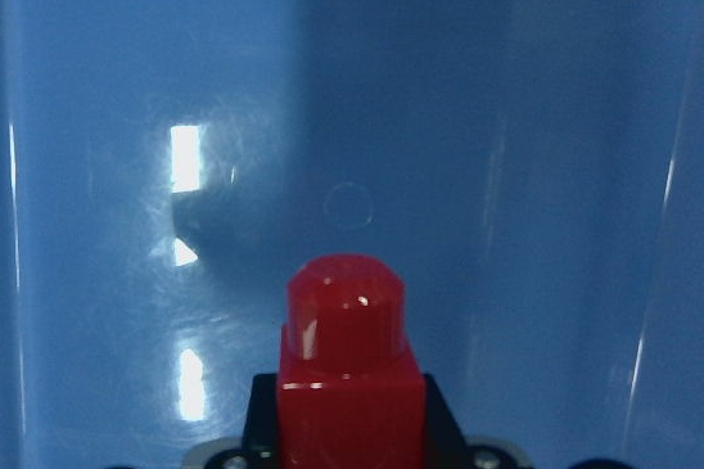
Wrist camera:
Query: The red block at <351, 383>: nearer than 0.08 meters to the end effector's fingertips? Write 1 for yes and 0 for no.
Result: 1
